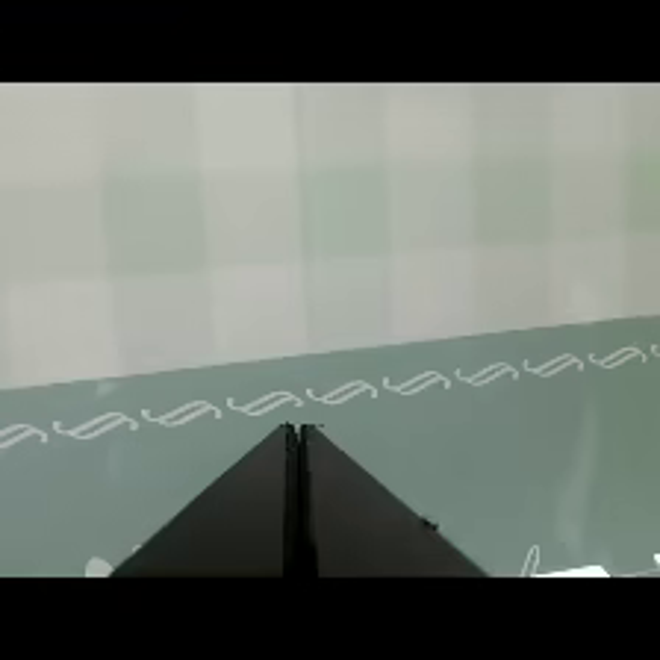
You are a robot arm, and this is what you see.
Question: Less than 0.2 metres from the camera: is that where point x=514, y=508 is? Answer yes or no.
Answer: no

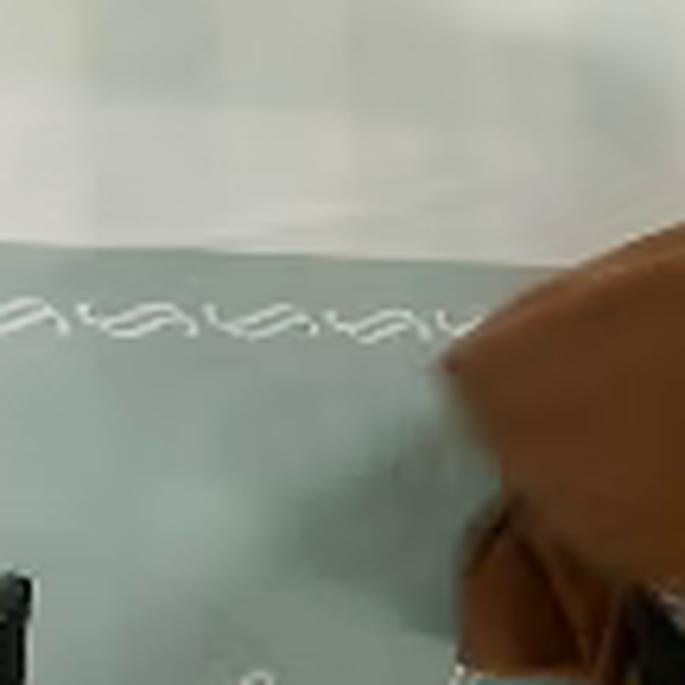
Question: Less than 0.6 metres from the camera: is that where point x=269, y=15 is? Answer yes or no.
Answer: yes

